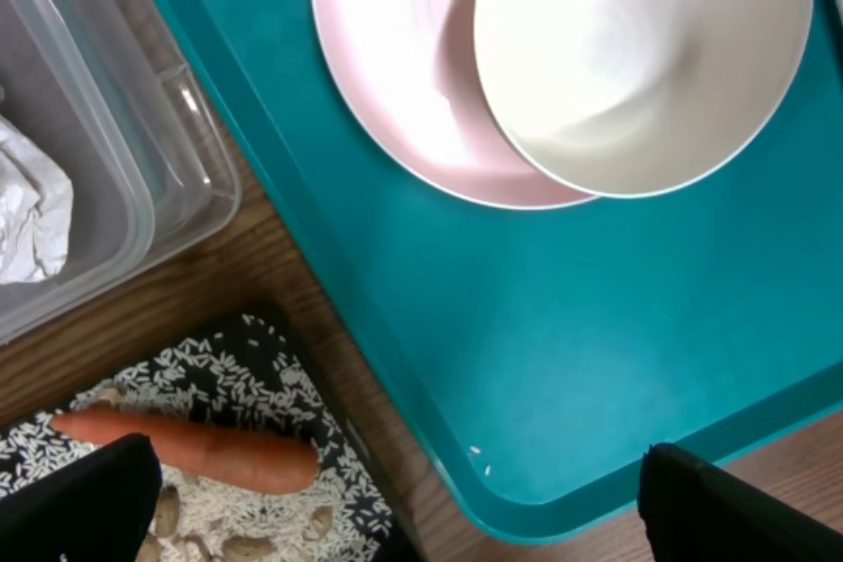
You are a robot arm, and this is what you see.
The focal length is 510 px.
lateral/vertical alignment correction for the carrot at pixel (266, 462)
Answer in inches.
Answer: left 2.6 in; down 4.5 in
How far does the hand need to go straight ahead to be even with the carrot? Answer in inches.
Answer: about 4.4 in
